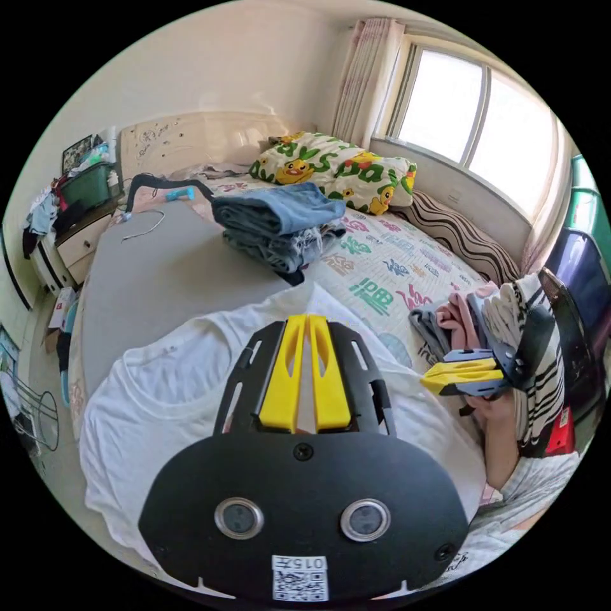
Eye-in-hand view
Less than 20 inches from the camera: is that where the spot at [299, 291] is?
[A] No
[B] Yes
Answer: [B] Yes
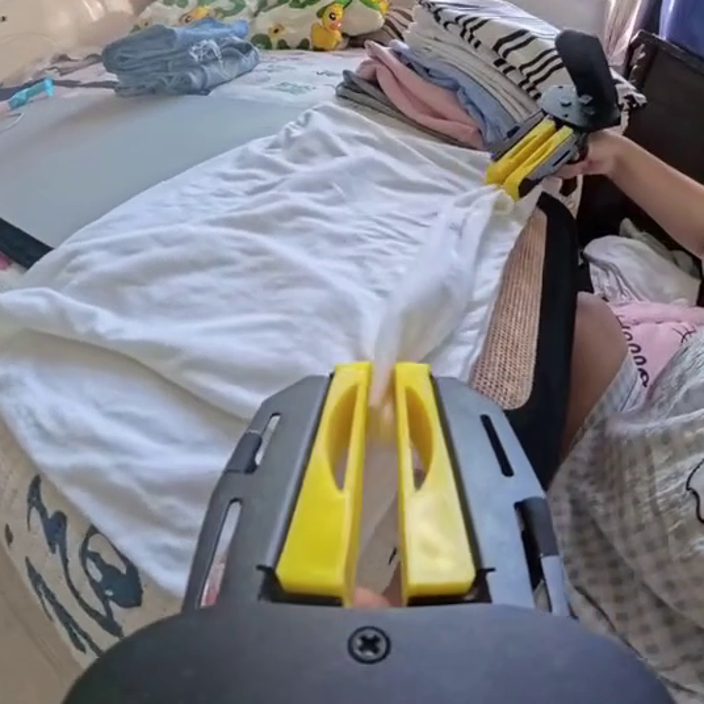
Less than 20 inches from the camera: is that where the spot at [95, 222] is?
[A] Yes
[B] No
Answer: [A] Yes
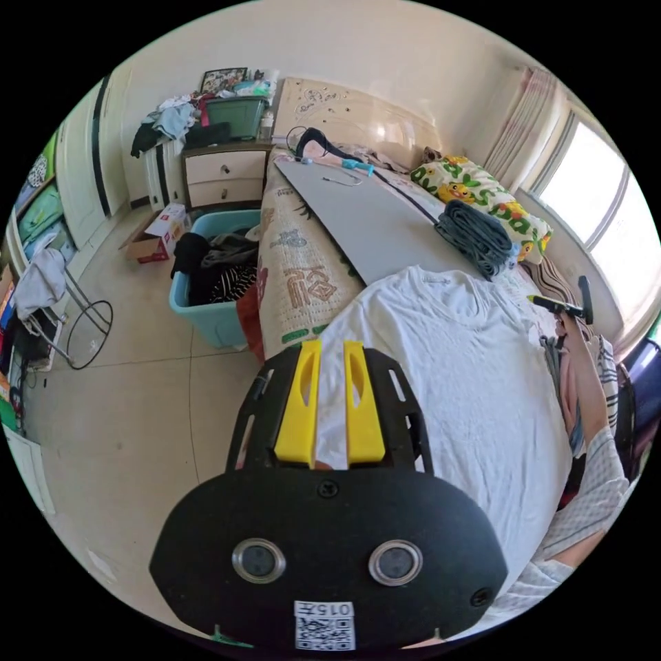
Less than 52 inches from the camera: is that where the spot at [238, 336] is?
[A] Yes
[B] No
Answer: [A] Yes
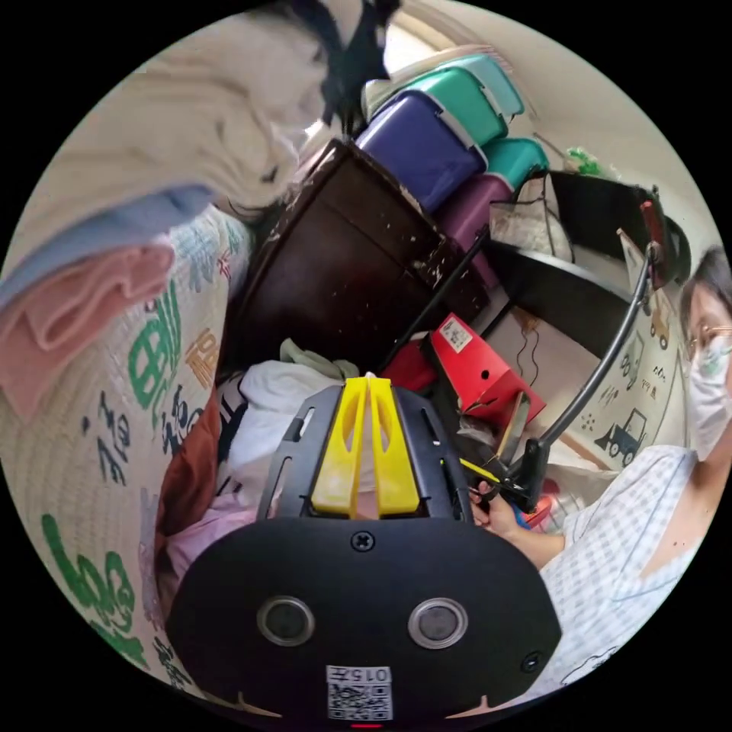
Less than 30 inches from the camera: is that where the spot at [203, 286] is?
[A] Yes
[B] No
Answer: [A] Yes
